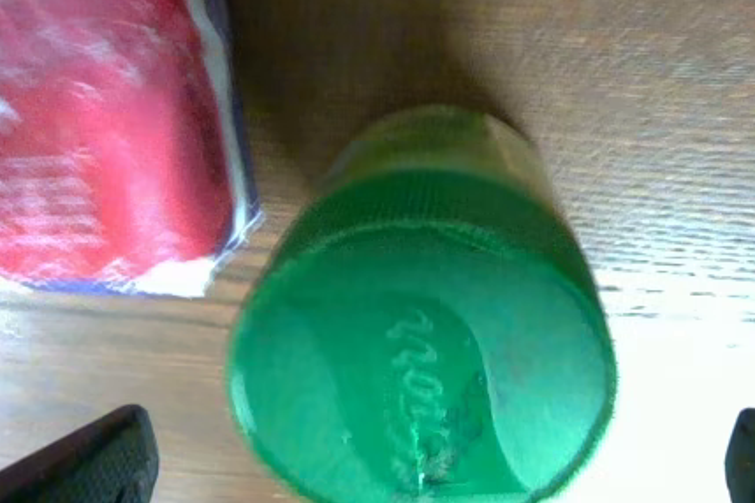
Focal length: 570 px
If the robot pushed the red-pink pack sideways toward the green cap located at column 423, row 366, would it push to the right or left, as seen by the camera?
right
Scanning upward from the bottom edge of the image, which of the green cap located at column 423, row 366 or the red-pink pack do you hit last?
the red-pink pack
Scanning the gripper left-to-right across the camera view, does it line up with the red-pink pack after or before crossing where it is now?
before
